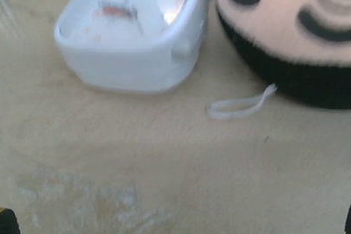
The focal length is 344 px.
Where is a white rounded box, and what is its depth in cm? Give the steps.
Location: (131, 25)
Opposite edges: (62, 12), (203, 36)
Size in the image = sqrt((203 - 62)**2 + (36 - 12)**2) = 143 px
Actual size ~ 9.2 cm
Depth = focal length * actual size / size in the image = 344 * 9.2 / 143 = 22.1 cm
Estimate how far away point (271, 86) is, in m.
0.210
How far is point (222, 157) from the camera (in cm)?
19.4
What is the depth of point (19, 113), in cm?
22.8
